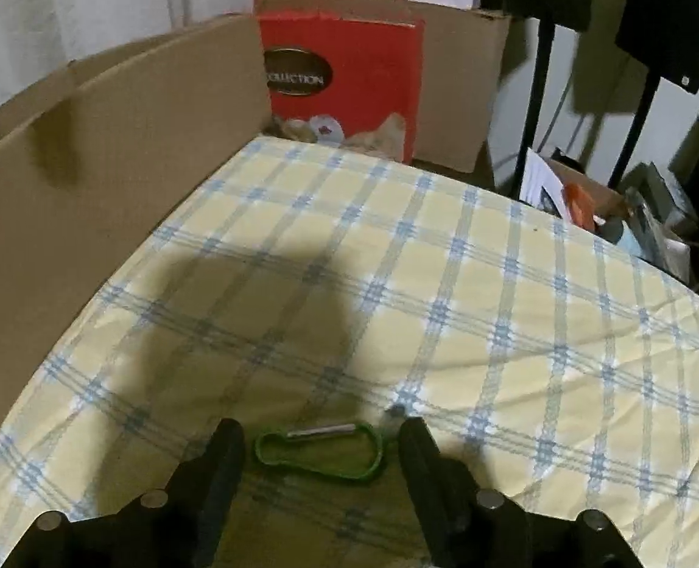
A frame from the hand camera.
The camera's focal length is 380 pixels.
1. How far does the green carabiner at pixel (321, 453) lie from the point of view of this shot?
0.114 m
2. How far does point (101, 103) lie from the point of view of this shot?
0.122 m
3. How far does point (368, 389) lie from the point of view of this shot?
0.131 m
4. How far does the checked tablecloth at pixel (512, 316) lie from the point of view of this shot?
0.156 m
5. How far does point (237, 497) lie from the point of view of this shot?
0.102 m
6. How far does point (84, 329) lie from the point of view of this shot?
0.142 m
7. How far off is point (101, 103) from the checked tablecloth at pixel (512, 316)?
0.204 m
8. Please report the distance between the lens and point (183, 367).
0.133 m
